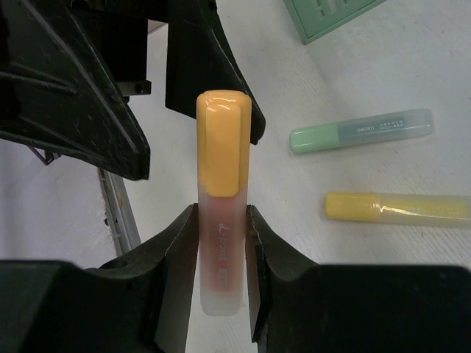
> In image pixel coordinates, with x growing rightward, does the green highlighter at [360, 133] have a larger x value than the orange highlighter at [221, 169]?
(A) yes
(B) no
(A) yes
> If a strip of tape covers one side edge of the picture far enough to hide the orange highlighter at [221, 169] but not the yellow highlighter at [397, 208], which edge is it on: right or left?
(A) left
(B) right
(A) left
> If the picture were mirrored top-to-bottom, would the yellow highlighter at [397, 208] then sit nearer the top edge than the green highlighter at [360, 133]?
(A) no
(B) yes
(B) yes
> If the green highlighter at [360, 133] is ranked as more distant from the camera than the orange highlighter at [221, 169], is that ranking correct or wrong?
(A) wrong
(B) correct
(B) correct
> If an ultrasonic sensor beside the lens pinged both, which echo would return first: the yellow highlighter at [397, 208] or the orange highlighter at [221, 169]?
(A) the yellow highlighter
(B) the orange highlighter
(B) the orange highlighter
